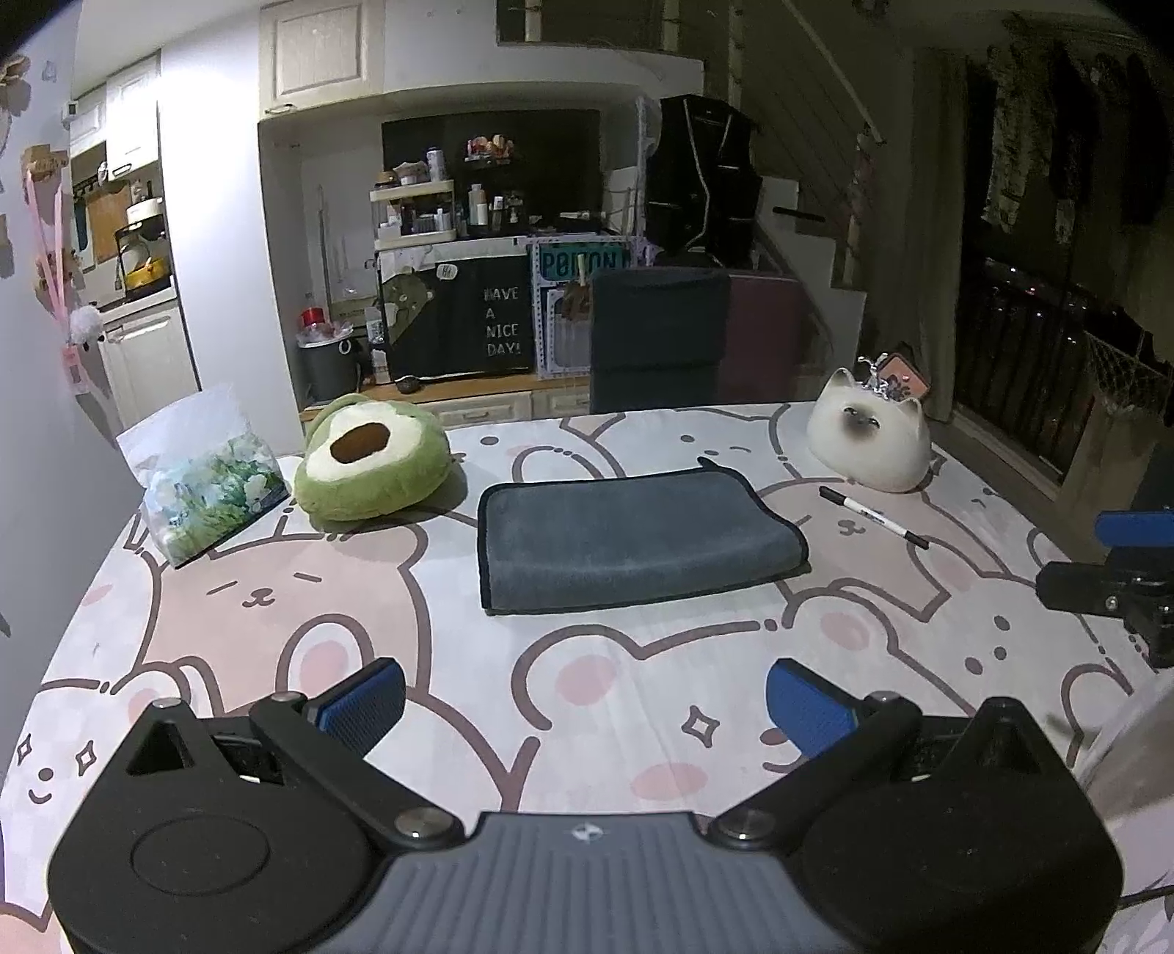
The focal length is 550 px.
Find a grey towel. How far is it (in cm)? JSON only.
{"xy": [635, 540], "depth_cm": 52.9}
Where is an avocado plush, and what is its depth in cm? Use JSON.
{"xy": [375, 459], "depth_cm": 52.5}
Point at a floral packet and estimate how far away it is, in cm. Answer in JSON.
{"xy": [210, 489], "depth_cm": 52.3}
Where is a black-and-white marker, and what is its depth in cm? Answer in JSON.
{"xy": [874, 518], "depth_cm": 58.0}
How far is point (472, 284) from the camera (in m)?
2.022
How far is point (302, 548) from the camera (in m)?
0.534
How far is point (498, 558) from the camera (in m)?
0.489
